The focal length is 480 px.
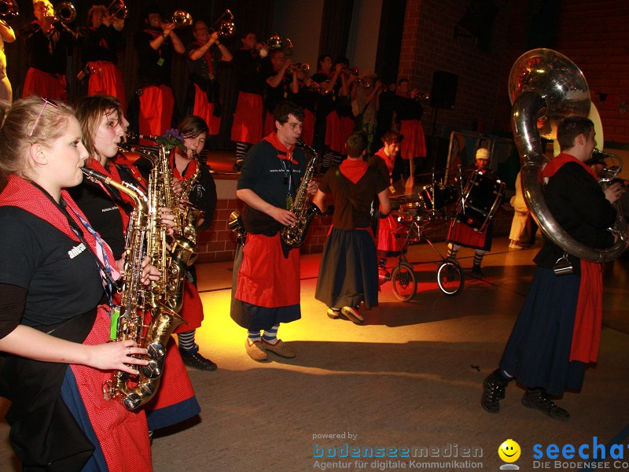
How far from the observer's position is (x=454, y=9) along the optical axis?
10553 mm

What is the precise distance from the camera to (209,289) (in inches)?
214

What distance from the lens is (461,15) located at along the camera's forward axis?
10712 millimetres

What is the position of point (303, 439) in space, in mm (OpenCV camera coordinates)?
(-70, 1264, 2968)

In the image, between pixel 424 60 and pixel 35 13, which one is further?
pixel 424 60

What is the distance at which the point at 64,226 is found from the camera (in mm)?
1591

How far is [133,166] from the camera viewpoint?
116 inches

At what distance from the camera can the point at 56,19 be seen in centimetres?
606

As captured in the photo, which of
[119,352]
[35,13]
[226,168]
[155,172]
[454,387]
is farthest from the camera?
[226,168]

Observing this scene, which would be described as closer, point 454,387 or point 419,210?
point 454,387

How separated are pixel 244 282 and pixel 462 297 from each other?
3.37m

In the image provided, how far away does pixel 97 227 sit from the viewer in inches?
89.8

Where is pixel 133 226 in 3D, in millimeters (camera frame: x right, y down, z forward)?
(-761, -41, 2025)

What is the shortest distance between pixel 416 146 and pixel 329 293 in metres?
5.85

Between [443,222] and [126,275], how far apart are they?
476 centimetres

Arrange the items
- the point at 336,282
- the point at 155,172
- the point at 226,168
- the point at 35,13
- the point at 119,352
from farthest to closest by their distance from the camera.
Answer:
1. the point at 226,168
2. the point at 35,13
3. the point at 336,282
4. the point at 155,172
5. the point at 119,352

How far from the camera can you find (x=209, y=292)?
5369 millimetres

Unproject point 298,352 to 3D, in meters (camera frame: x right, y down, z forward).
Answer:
(-0.14, 1.01, 4.16)

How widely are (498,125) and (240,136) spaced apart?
7719 mm

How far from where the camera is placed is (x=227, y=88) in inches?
474

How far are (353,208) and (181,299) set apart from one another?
2.67 m

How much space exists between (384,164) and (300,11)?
8.35 metres

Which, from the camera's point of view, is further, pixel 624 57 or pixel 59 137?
pixel 624 57
